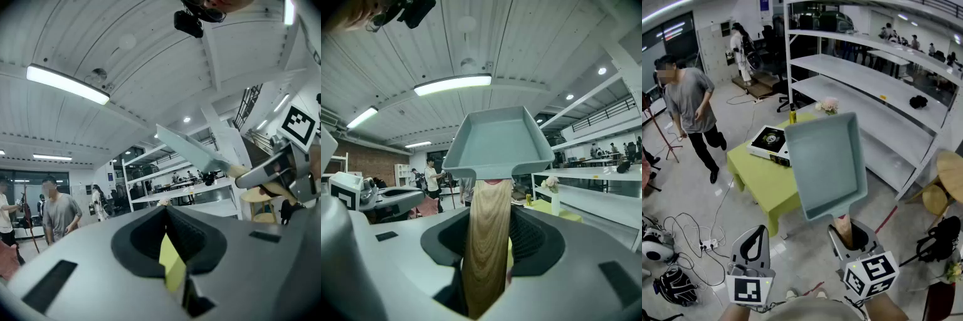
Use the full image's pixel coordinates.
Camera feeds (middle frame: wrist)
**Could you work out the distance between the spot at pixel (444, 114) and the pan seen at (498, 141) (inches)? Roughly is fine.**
Looks like 114 inches.

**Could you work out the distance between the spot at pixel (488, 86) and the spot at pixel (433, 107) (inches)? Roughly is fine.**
Looks like 59 inches.

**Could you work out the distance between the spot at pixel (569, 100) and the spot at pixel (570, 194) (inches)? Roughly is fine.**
Looks like 278 inches.

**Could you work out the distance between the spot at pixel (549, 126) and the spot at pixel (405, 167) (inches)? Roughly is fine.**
Looks like 237 inches.

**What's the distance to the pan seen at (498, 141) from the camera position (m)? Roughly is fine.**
Maybe 0.17 metres.

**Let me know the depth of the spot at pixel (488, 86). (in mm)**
1444 millimetres or so.

